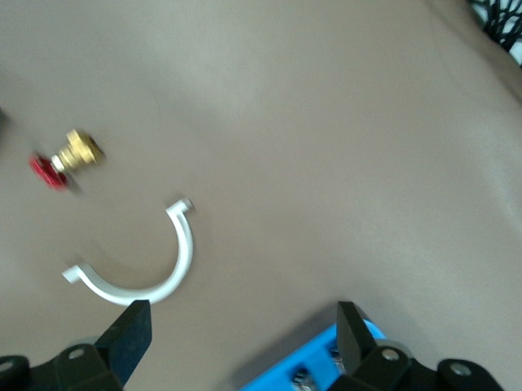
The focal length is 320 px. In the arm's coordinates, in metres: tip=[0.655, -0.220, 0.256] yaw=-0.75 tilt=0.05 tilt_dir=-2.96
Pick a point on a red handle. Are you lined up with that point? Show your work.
Red handle: pixel (49, 172)
Where the gripper would land: (262, 220)
Error right in the picture ≈ -0.263 m
Error up in the picture ≈ 0.071 m
Picture right, in the arm's axes = (cos(yaw), sin(yaw)) = (cos(-0.75), sin(-0.75)) = (0.732, -0.682)
Picture up, in the arm's axes = (-sin(yaw), cos(yaw)) = (0.682, 0.732)
Move = error right * picture right + error up * picture up = -0.263 * (0.732, -0.682) + 0.071 * (0.682, 0.732) = (-0.144, 0.231) m
New position = tip + move = (0.655, -0.220) + (-0.144, 0.231) = (0.511, 0.011) m
Distance to move = sqrt((-0.144)^2 + 0.231^2) = 0.272 m
Lined up (within 0.02 m)? 0.272 >= 0.02, so no
